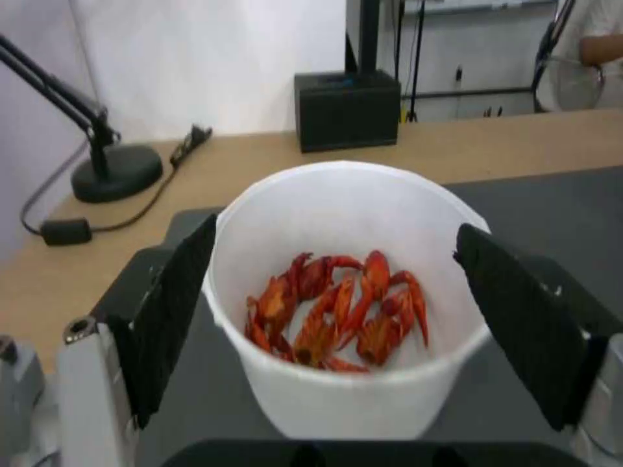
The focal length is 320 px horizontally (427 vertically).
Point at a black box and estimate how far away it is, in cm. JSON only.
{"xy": [344, 109], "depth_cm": 62.0}
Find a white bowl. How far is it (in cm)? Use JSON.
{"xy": [329, 208], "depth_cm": 35.9}
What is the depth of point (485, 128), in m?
0.730
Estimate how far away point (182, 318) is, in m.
0.105
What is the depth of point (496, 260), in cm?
10.4
